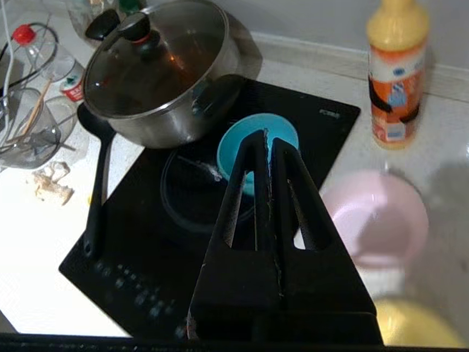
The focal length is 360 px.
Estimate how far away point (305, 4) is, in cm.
49.4
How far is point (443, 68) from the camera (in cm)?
46.5
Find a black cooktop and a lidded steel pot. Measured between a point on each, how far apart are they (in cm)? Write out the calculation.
Black cooktop: at (208, 215), depth ≈ 50.9 cm
Lidded steel pot: at (158, 73), depth ≈ 57.4 cm
Gap in the image plane ≈ 23.6 cm
Depth gap = 57.4 - 50.9 = 6.5 cm
Total distance = √(gap in the image plane² + depth gap²) = √(23.6² + 6.5²) = 24.5 cm
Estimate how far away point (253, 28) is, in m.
0.587
